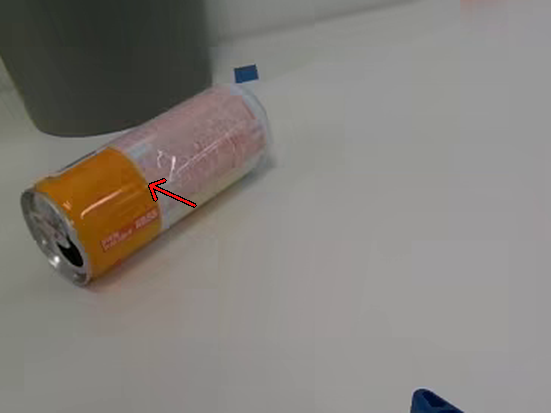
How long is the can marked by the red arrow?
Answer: 13.6 centimeters.
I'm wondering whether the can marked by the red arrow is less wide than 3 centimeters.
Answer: No.
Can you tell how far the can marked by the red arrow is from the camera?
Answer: 27.8 centimeters.
